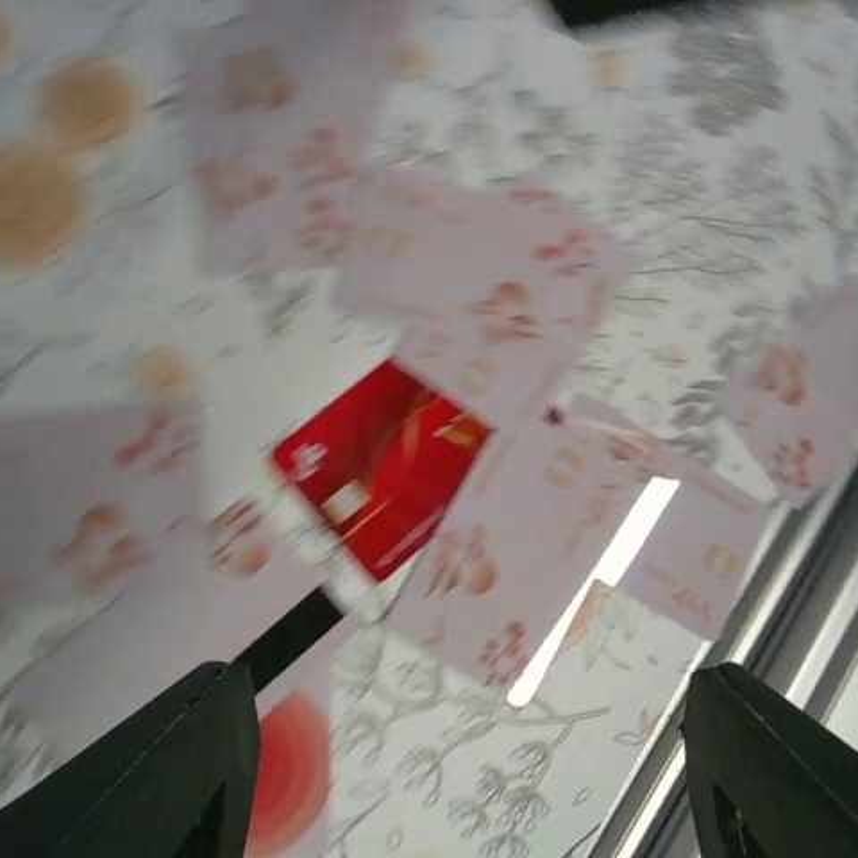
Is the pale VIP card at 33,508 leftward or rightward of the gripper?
Left.
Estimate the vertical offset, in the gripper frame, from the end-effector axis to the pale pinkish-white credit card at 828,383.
3.8 cm down.
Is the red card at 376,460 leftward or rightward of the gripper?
Left.
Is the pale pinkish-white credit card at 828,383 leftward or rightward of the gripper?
Right.
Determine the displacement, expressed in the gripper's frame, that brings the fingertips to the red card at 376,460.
3.1 cm left, 4.3 cm down, 14.9 cm forward.
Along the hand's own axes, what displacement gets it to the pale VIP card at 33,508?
12.7 cm left, 4.4 cm down, 11.8 cm forward.
